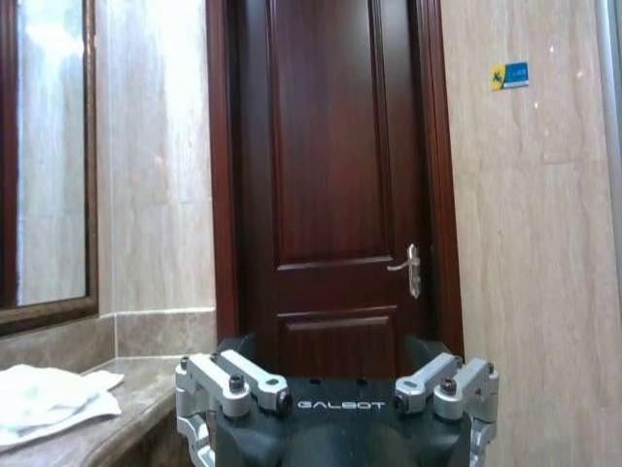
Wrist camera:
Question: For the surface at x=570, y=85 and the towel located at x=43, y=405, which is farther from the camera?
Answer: The surface at x=570, y=85.

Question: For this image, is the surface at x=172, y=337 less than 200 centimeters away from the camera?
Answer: Yep.

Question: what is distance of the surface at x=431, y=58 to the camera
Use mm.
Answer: 1074 millimeters.

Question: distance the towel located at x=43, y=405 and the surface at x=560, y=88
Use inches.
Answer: 61.6 inches.

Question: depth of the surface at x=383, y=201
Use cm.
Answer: 117.8 centimeters.

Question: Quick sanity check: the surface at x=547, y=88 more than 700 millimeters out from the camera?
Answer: Yep.

